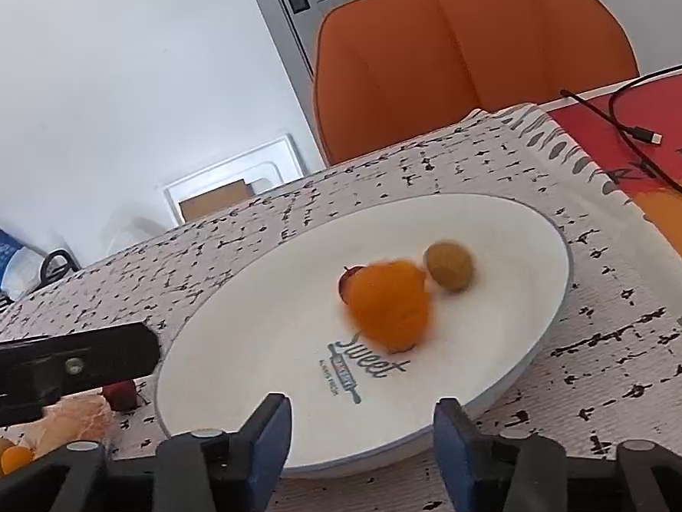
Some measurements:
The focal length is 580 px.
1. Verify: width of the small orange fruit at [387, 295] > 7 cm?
No
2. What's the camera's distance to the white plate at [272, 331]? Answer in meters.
~0.32 m
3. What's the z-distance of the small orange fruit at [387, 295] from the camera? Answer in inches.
~11 in
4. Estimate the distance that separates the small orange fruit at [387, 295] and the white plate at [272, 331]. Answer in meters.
~0.09 m
